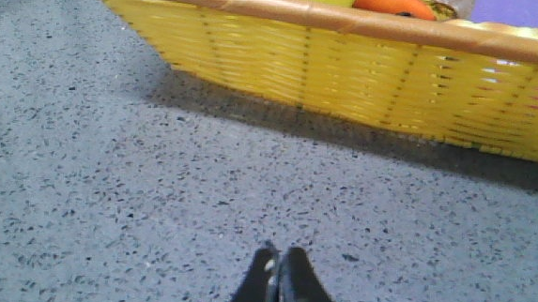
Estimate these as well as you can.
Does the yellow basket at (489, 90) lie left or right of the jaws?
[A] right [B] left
[A] right
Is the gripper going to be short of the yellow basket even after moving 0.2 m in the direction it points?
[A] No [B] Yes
[A] No
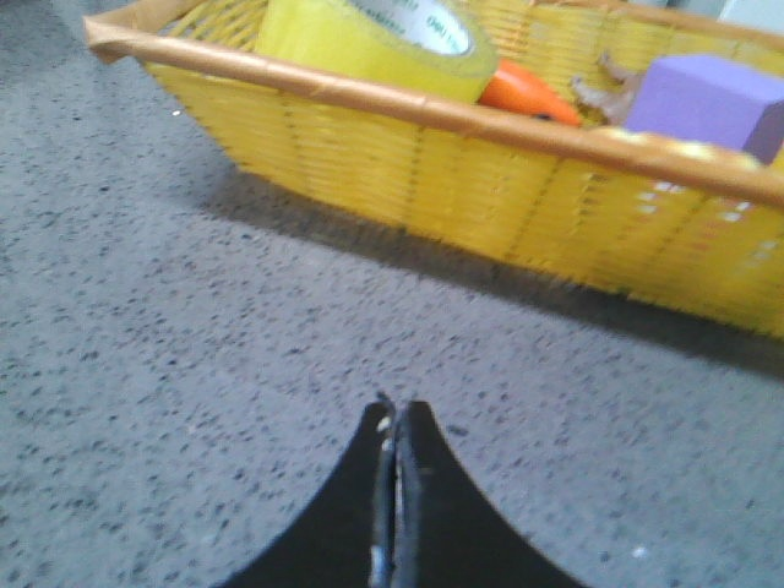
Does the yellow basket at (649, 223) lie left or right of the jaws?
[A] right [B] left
[A] right
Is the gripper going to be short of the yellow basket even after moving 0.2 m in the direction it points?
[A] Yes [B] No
[B] No
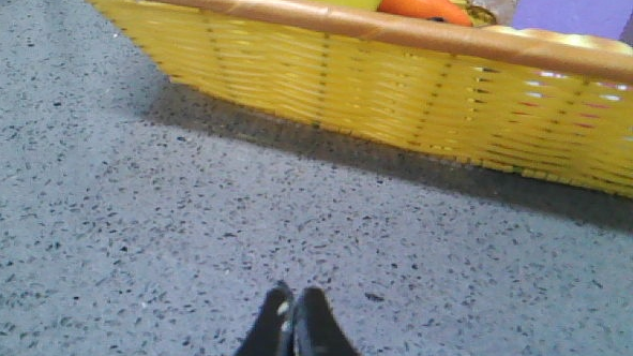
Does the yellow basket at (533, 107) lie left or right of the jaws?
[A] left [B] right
[B] right
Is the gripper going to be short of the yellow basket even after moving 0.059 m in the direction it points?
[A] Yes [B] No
[A] Yes
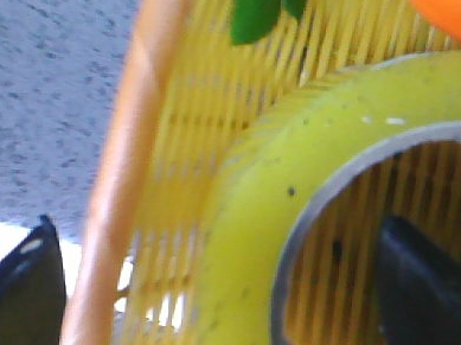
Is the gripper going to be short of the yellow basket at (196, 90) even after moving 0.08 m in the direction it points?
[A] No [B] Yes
[A] No
